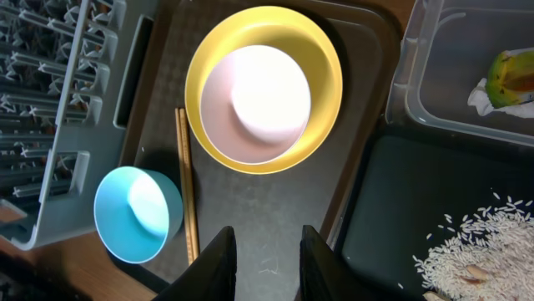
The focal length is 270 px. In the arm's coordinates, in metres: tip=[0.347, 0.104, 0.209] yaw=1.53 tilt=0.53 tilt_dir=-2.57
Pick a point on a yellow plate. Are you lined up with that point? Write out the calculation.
Yellow plate: pixel (273, 26)
Spot straight below the gripper: (327, 180)
Offset right in the picture ≈ -0.061 m
Offset up in the picture ≈ 0.174 m
Picture right, in the arm's axes = (cos(yaw), sin(yaw)) = (cos(1.53), sin(1.53)) = (0.041, 0.999)
Picture up, in the arm's axes = (-sin(yaw), cos(yaw)) = (-0.999, 0.041)
Move = offset right · picture right + offset up · picture up = -0.061 · (0.041, 0.999) + 0.174 · (-0.999, 0.041) = (-0.176, -0.054) m
Target = tip + move = (0.347, 0.104) + (-0.176, -0.054) = (0.171, 0.050) m
Length of the move = √((-0.176)² + (-0.054)²) = 0.184 m
Lined up (within 0.02 m)? 0.184 ≥ 0.02, so no
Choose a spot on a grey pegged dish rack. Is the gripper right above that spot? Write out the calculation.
Grey pegged dish rack: pixel (77, 59)
Spot straight below the gripper: (327, 180)
Offset right in the picture ≈ -0.253 m
Offset up in the picture ≈ 0.128 m
Picture right, in the arm's axes = (cos(yaw), sin(yaw)) = (cos(1.53), sin(1.53)) = (0.041, 0.999)
Picture up, in the arm's axes = (-sin(yaw), cos(yaw)) = (-0.999, 0.041)
Move = offset right · picture right + offset up · picture up = -0.253 · (0.041, 0.999) + 0.128 · (-0.999, 0.041) = (-0.138, -0.247) m
Target = tip + move = (0.347, 0.104) + (-0.138, -0.247) = (0.209, -0.143) m
Length of the move = √((-0.138)² + (-0.247)²) = 0.283 m
Lined up (within 0.02 m)? 0.283 ≥ 0.02, so no
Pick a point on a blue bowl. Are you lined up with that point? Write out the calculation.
Blue bowl: pixel (138, 199)
Spot straight below the gripper: (327, 180)
Offset right in the picture ≈ -0.259 m
Offset up in the picture ≈ -0.039 m
Picture right, in the arm's axes = (cos(yaw), sin(yaw)) = (cos(1.53), sin(1.53)) = (0.041, 0.999)
Picture up, in the arm's axes = (-sin(yaw), cos(yaw)) = (-0.999, 0.041)
Move = offset right · picture right + offset up · picture up = -0.259 · (0.041, 0.999) + (-0.039) · (-0.999, 0.041) = (0.028, -0.260) m
Target = tip + move = (0.347, 0.104) + (0.028, -0.260) = (0.375, -0.156) m
Length of the move = √(0.028² + (-0.260)²) = 0.262 m
Lined up (within 0.02 m)? 0.262 ≥ 0.02, so no
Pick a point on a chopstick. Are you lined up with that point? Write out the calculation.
Chopstick: pixel (182, 132)
Spot straight below the gripper: (327, 180)
Offset right in the picture ≈ -0.184 m
Offset up in the picture ≈ 0.054 m
Picture right, in the arm's axes = (cos(yaw), sin(yaw)) = (cos(1.53), sin(1.53)) = (0.041, 0.999)
Picture up, in the arm's axes = (-sin(yaw), cos(yaw)) = (-0.999, 0.041)
Move = offset right · picture right + offset up · picture up = -0.184 · (0.041, 0.999) + 0.054 · (-0.999, 0.041) = (-0.061, -0.182) m
Target = tip + move = (0.347, 0.104) + (-0.061, -0.182) = (0.286, -0.078) m
Length of the move = √((-0.061)² + (-0.182)²) = 0.192 m
Lined up (within 0.02 m)? 0.192 ≥ 0.02, so no
